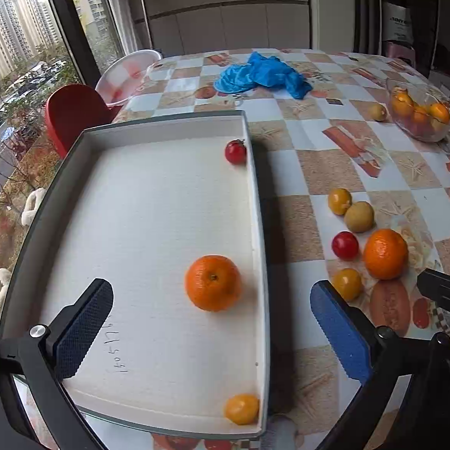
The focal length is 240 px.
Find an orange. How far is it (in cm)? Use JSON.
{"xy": [213, 285], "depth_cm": 13.8}
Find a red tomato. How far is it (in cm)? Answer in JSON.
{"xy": [343, 244], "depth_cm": 15.5}
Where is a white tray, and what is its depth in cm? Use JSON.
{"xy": [140, 200], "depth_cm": 22.7}
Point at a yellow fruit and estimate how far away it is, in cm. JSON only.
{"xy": [358, 215], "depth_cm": 16.2}
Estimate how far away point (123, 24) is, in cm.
108.8
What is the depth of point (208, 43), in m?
1.27
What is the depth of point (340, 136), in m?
0.25
